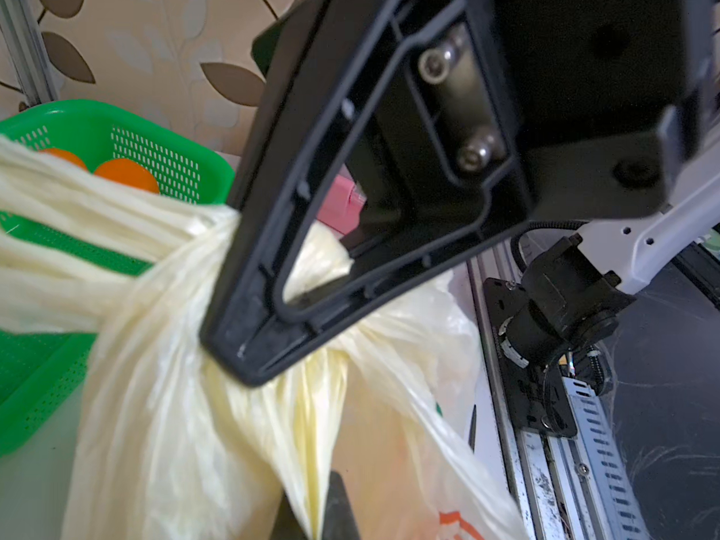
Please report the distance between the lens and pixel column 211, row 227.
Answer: 0.076 m
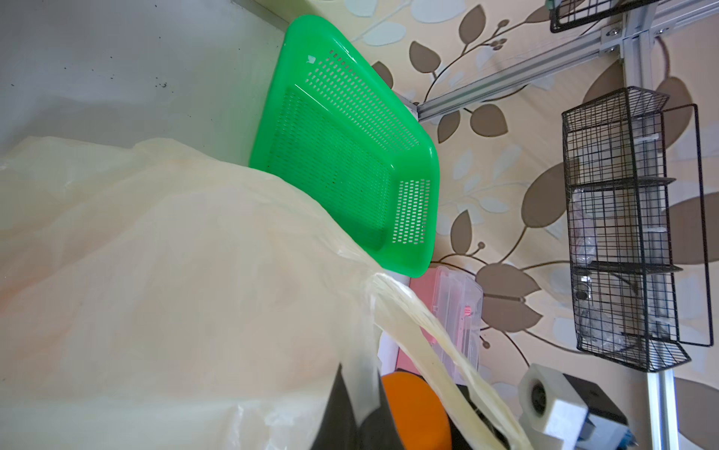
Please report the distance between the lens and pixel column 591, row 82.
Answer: 0.496 m
